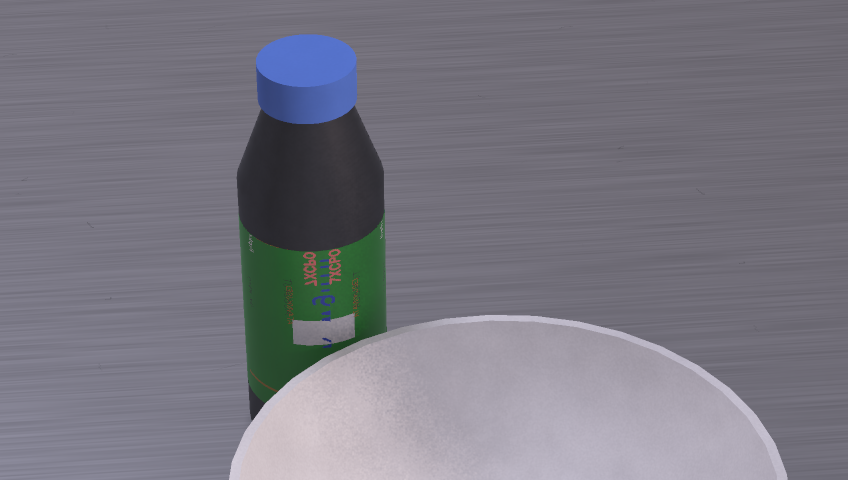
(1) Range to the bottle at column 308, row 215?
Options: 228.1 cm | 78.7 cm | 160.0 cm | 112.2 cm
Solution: 78.7 cm
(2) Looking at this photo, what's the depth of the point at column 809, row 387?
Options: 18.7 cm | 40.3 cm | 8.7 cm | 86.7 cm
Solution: 86.7 cm
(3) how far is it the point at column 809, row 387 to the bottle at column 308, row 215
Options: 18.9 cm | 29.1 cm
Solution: 18.9 cm
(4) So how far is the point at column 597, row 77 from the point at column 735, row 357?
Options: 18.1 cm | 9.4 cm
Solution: 18.1 cm
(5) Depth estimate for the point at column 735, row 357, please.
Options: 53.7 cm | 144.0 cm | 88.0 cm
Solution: 88.0 cm
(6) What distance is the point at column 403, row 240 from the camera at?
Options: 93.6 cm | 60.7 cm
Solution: 93.6 cm
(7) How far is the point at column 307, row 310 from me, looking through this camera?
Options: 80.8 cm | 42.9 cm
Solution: 80.8 cm
